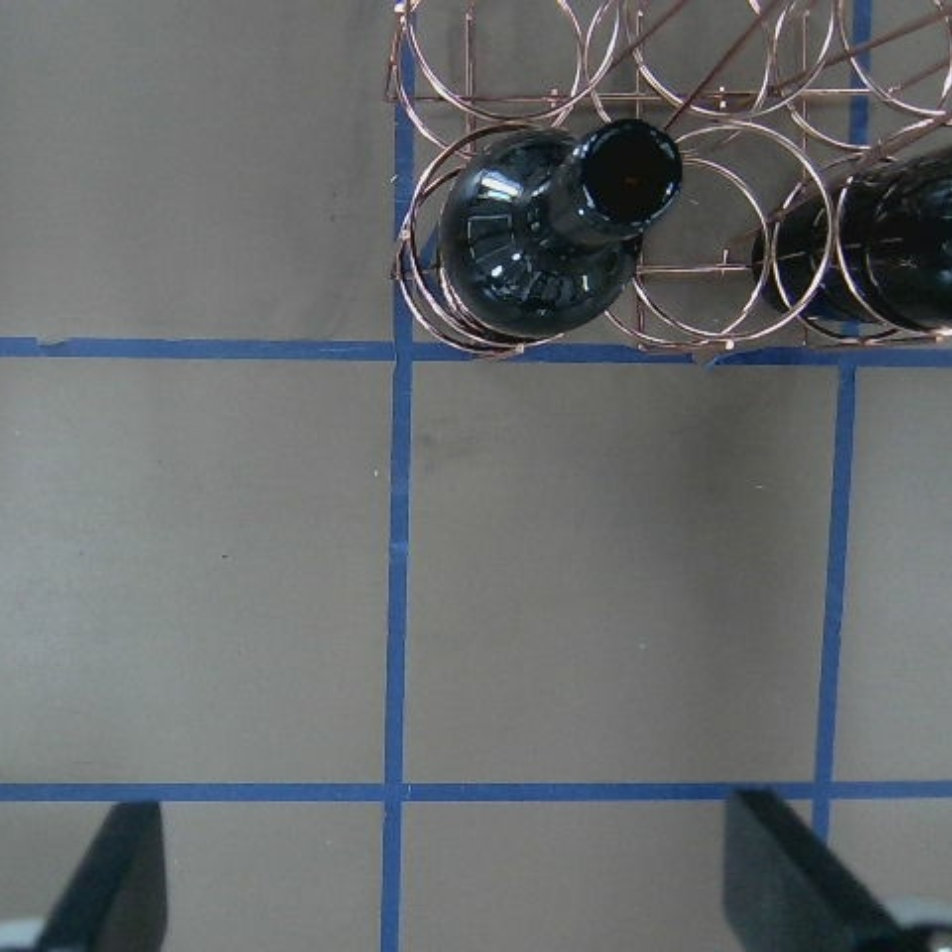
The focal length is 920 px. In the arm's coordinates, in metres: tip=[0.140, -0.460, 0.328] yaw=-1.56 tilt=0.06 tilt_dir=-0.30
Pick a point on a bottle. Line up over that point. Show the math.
Bottle: at (534, 189)
Where the gripper would land: (383, 566)
Gap right in the picture ≈ 0.046 m
Gap up in the picture ≈ 0.145 m
Picture right, in the arm's axes = (cos(yaw), sin(yaw)) = (cos(-1.56), sin(-1.56)) = (0.011, -1.000)
Picture up, in the arm's axes = (-sin(yaw), cos(yaw)) = (1.000, 0.011)
Move = gap right × picture right + gap up × picture up = 0.046 × (0.011, -1.000) + 0.145 × (1.000, 0.011) = (0.146, -0.044) m
Target = tip + move = (0.140, -0.460) + (0.146, -0.044) = (0.286, -0.504) m
Length of the move = √(0.146² + (-0.044)²) = 0.152 m
Lined up before the move (within 0.02 m)? 0.152 ≥ 0.02, so no
